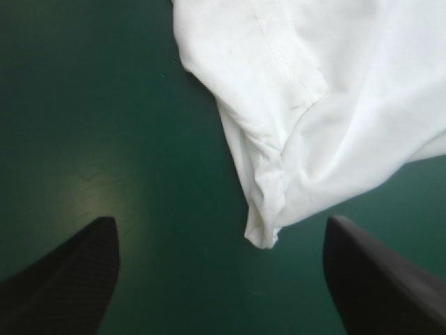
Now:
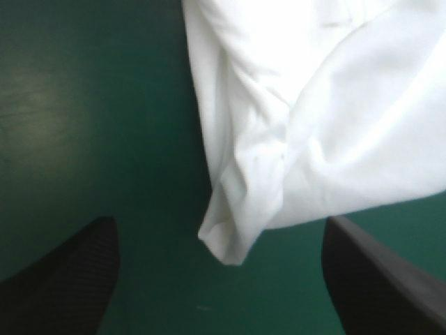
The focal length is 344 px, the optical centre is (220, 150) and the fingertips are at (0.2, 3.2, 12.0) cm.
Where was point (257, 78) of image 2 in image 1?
[260, 139]
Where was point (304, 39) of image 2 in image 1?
[282, 116]
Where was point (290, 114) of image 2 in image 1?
[282, 155]
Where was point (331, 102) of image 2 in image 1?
[304, 146]
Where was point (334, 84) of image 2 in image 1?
[303, 136]
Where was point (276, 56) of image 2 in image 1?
[267, 127]
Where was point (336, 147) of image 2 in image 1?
[313, 170]
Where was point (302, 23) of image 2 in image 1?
[279, 109]
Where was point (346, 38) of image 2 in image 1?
[304, 112]
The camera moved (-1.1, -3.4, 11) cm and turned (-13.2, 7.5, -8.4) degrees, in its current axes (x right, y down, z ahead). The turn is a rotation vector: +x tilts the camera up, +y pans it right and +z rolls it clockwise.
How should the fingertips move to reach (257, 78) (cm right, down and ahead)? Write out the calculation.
In image 1: (260, 139)
Lens distortion: small
With the camera's turn undone = (260, 139) rotated by (13.2, -7.5, 8.4) degrees = (222, 61)
Disparity in x = 222 − 257 = -35 px
Pixels from centre = 222 − 220 = 2 px
Depth = (focal length × move right − pixels from centre × move ahead) ÷ disparity = (344 × (-1.1) − 2 × 11) ÷ (-35) = (-378.4 − 22) ÷ (-35) = -400.4 ÷ (-35) = 11.4 cm
Right of the camera = (x − centre x) × depth ÷ focal length = (257 − 220) × 11.4 ÷ 344 = 1.2 cm
Down from the camera = (y − centre y) × depth ÷ focal length = (78 − 150) × 11.4 ÷ 344 = -2.4 cm
Offset = (right, down, depth) − fingertips = (1.2, -2.4, 11.4) − (0.2, 3.2, 12.0) = (1.0, -5.6, -0.6) cm
Would the fingertips close on that exact spot? no
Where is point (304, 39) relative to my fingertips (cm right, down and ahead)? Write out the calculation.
In image 1: (282, 116)
Lens distortion: small
With the camera's turn undone = (282, 116) rotated by (13.2, -7.5, 8.4) degrees = (249, 41)
Disparity in x = 249 − 304 = -55 px
Pixels from centre = 249 − 220 = 29 px
Depth = (focal length × move right − pixels from centre × move ahead) ÷ disparity = (344 × (-1.1) − 29 × 11) ÷ (-55) = (-378.4 − 319) ÷ (-55) = -697.4 ÷ (-55) = 12.7 cm
Right of the camera = (x − centre x) × depth ÷ focal length = (304 − 220) × 12.7 ÷ 344 = 3.1 cm
Down from the camera = (y − centre y) × depth ÷ focal length = (39 − 150) × 12.7 ÷ 344 = -4.1 cm
Offset = (right, down, depth) − fingertips = (3.1, -4.1, 12.7) − (0.2, 3.2, 12.0) = (2.9, -7.3, 0.7) cm
Would the fingertips close on that exact spot? no
